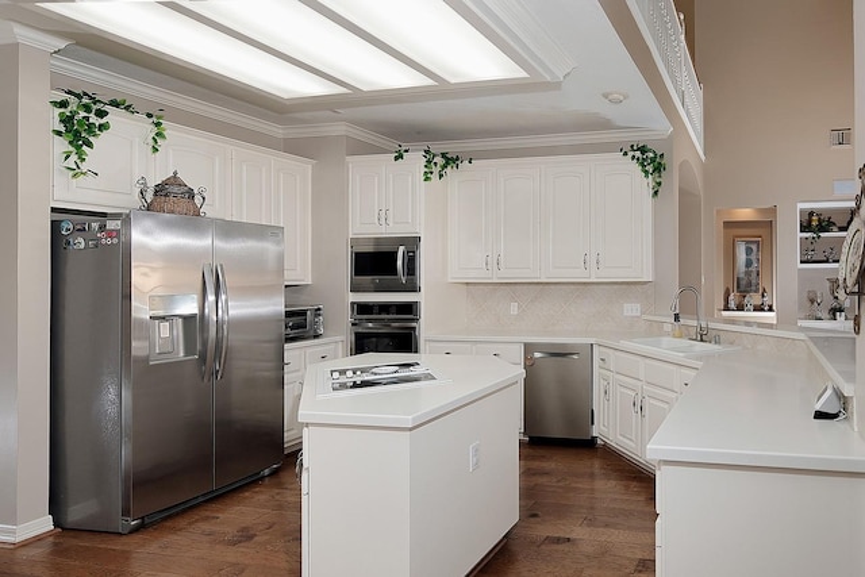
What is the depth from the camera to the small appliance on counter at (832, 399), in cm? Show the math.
Edges: (829, 383), (829, 420)
Real span across the line of sight ≈ 12.1 cm
Apparent span = 420 - 383 = 37 px
Focal length ≈ 800 px
Depth = focal length · real span / apparent span = 800 · 12.1 / 37 = 261.6 cm
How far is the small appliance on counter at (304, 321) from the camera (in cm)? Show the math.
Edges: (284, 323), (323, 323)
Real span across the line of sight ≈ 29.4 cm
Apparent span = 323 - 284 = 39 px
Depth = focal length · real span / apparent span = 800 · 29.4 / 39 = 603.1 cm
